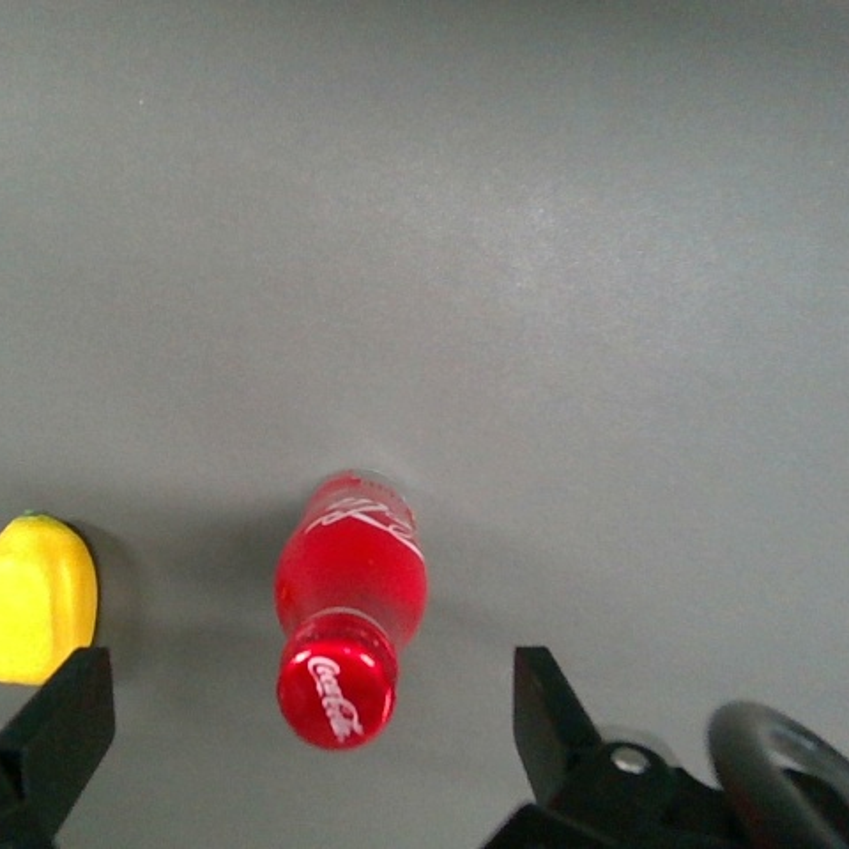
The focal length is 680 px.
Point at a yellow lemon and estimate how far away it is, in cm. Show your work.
Location: (30, 600)
Edges: (31, 513), (31, 683)
Size in the image = 683 − 513 = 170 px
True size ≈ 7.5 cm
Depth = focal length × true size ÷ size in the image = 680 × 7.5 ÷ 170 = 30.0 cm
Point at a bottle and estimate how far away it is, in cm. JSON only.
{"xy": [349, 588], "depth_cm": 17.4}
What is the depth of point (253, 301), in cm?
32.0
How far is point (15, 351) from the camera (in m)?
0.325
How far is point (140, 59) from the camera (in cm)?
31.3
